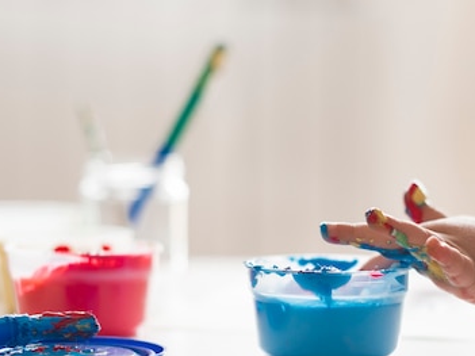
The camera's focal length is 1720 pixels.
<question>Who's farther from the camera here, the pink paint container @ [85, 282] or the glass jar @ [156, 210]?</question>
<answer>the glass jar</answer>
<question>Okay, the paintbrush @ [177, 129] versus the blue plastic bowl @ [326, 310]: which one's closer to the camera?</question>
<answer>the blue plastic bowl</answer>
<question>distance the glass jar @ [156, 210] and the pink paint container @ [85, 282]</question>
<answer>26.5 centimetres</answer>
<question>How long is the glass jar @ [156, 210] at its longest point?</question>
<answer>8.5 centimetres</answer>
